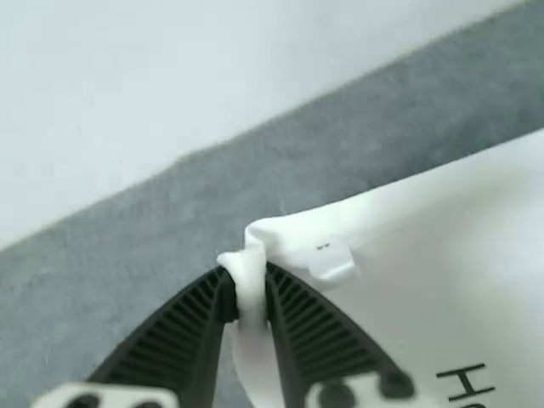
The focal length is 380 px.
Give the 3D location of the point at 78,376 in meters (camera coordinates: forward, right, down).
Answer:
(0.314, -0.157, 0.140)

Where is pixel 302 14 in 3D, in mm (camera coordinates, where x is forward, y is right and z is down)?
(271, 22, -134)

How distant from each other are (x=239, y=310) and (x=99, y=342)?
9.94 inches

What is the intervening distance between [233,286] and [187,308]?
0.021 m

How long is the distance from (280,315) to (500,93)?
0.909 feet

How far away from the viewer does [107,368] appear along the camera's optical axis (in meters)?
0.081

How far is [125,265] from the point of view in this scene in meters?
0.346

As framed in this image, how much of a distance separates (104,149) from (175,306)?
259 mm

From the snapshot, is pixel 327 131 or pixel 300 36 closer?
pixel 300 36

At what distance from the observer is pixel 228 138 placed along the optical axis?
36.1 centimetres

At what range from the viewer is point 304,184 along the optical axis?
316 millimetres

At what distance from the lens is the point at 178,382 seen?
0.080 meters

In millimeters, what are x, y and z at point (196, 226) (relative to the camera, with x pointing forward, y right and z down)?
(336, -65, 19)

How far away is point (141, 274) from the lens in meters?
0.335

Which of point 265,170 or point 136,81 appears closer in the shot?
point 136,81

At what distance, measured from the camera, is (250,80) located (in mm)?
311

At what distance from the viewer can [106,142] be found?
0.318m

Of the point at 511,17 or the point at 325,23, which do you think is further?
the point at 511,17

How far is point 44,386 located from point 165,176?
20.6 centimetres

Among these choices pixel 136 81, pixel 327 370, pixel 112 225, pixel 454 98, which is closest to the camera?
pixel 327 370

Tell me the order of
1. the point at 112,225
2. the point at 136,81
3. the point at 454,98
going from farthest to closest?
the point at 112,225
the point at 454,98
the point at 136,81

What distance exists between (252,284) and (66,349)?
286 millimetres

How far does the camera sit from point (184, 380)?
0.265 ft
